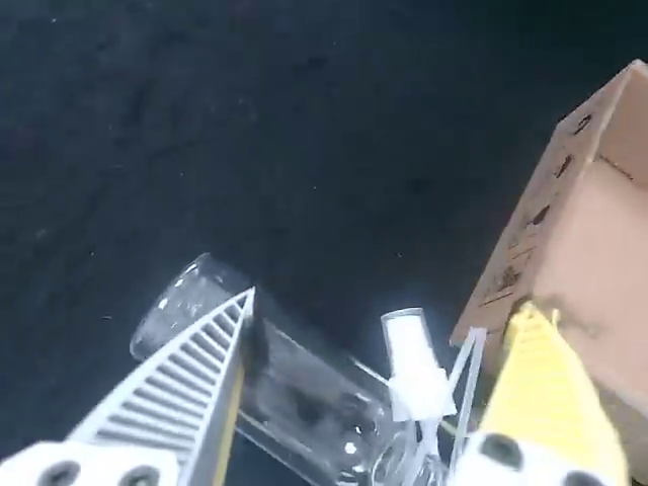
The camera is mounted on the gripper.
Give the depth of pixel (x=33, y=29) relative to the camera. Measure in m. 0.212 metres
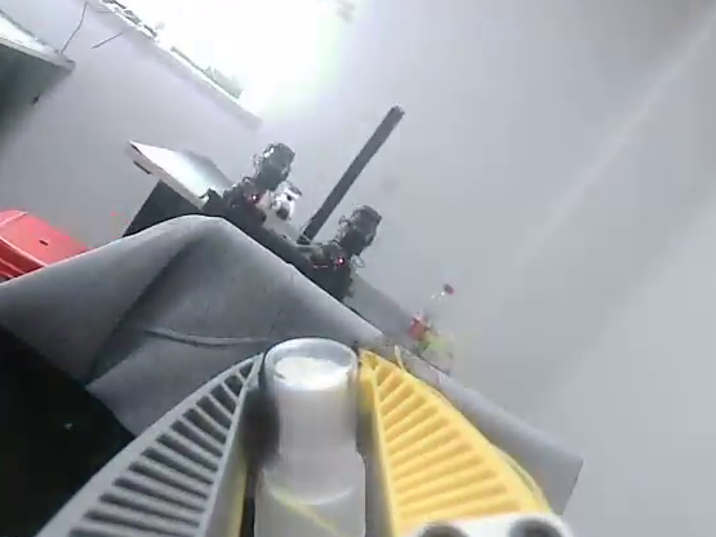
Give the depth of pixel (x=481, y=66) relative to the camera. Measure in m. 1.755 metres
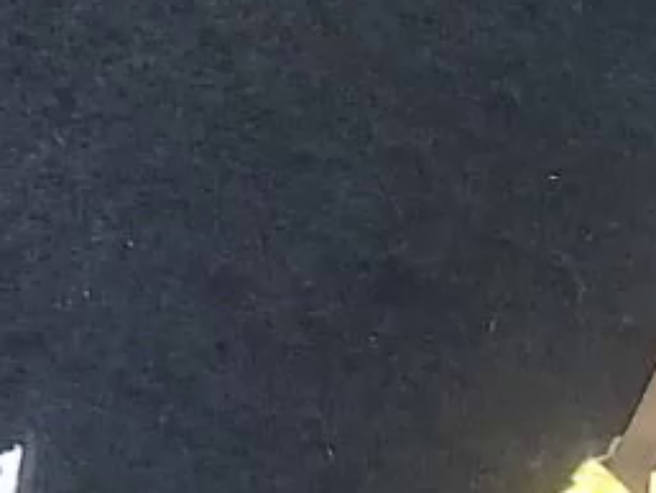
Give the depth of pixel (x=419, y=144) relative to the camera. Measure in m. 0.233 metres
